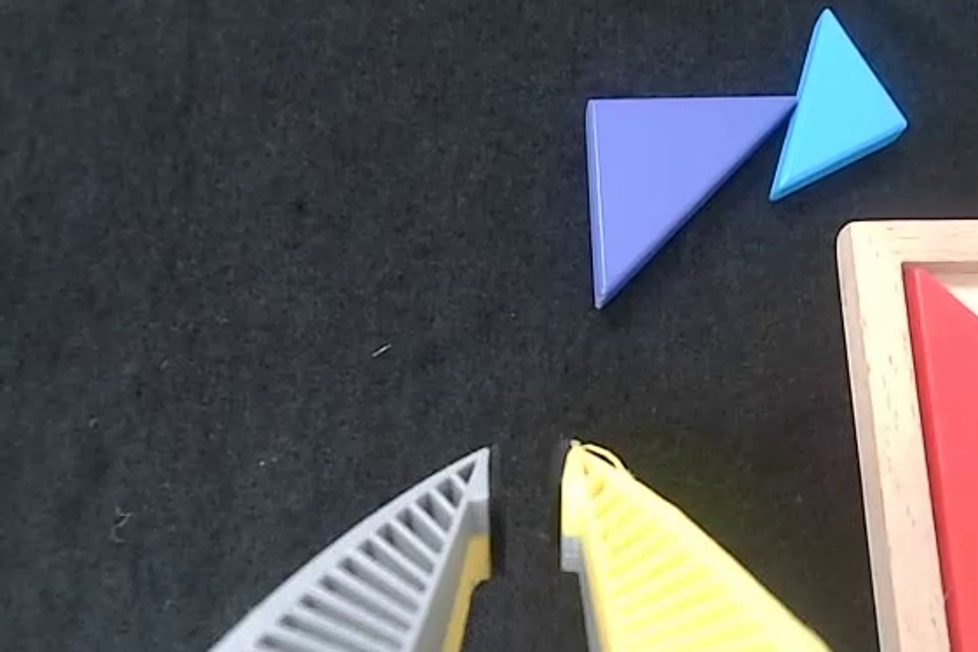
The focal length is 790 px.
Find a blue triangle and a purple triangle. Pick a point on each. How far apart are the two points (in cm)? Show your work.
Blue triangle: at (841, 100), depth ≈ 17.8 cm
Purple triangle: at (663, 173), depth ≈ 17.3 cm
Offset across the image ≈ 4.4 cm
Depth offset = 17.8 - 17.3 = 0.5 cm
Straight-line distance = sqrt(offset across the image^2 + depth offset^2) = sqrt(4.4^2 + 0.5^2) = 4.4 cm
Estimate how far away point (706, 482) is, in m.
0.166
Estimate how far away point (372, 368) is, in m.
0.171
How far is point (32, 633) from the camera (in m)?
0.159
